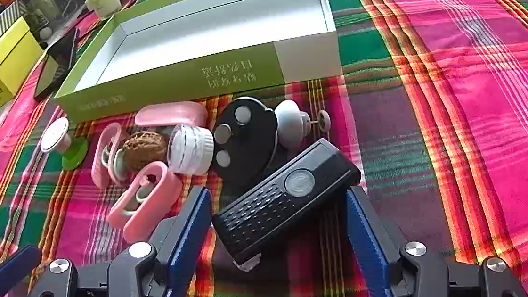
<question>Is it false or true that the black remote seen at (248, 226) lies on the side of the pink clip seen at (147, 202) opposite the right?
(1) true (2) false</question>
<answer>2</answer>
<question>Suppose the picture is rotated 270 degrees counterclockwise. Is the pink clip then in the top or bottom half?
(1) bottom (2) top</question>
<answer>2</answer>
